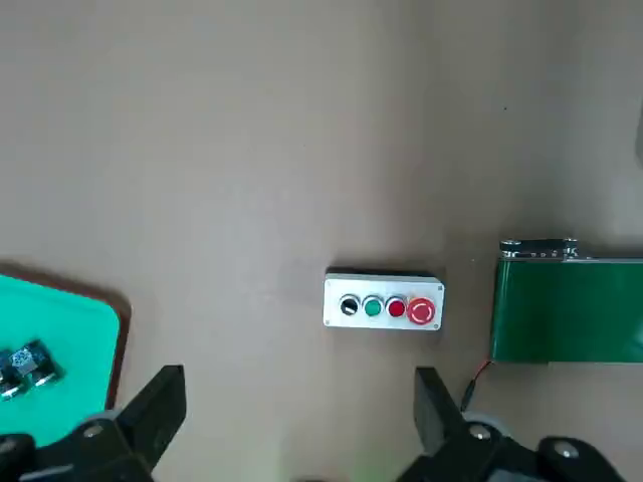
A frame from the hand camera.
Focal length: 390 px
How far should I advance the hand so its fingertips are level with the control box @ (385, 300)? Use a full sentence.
The approach-axis offset between the TCP and the control box is 0.394 m.

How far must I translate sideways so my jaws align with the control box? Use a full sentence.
In the left-right direction, the control box is displaced from the claw by 0.090 m right.

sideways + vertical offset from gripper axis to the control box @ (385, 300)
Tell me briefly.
It's 0.090 m right and 0.076 m down.

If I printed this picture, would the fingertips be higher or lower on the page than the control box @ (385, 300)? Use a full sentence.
In the picture, the fingertips appear lower than the control box @ (385, 300).

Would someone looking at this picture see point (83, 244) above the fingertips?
Yes.

